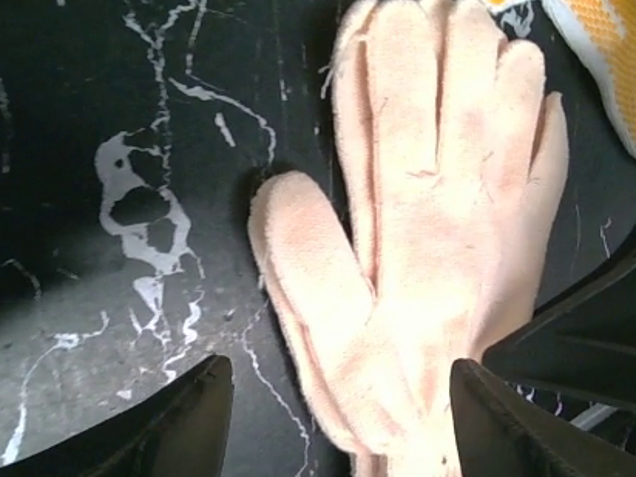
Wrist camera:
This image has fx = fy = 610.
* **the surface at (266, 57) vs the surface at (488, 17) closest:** the surface at (266, 57)
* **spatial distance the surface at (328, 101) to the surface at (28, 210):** 10 cm
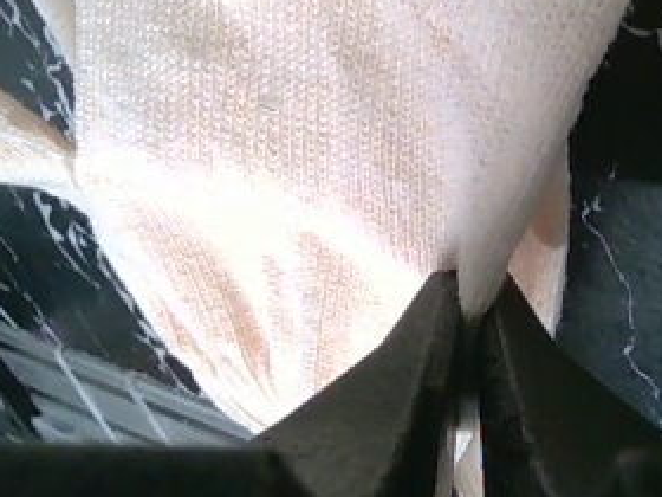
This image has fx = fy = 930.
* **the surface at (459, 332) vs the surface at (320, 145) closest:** the surface at (459, 332)
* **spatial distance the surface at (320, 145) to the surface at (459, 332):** 4 cm
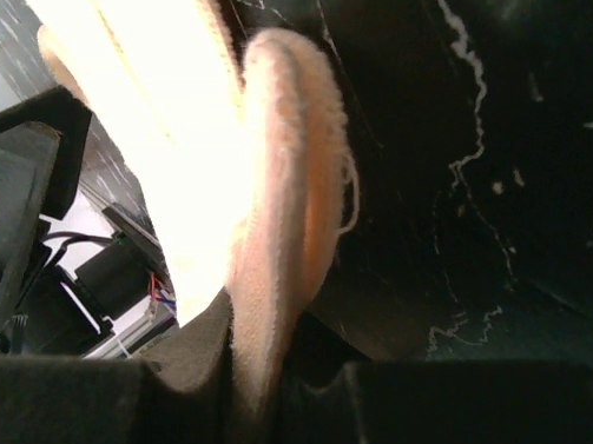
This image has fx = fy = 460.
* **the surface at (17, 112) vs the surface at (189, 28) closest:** the surface at (189, 28)
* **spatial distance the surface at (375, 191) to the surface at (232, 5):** 4 cm
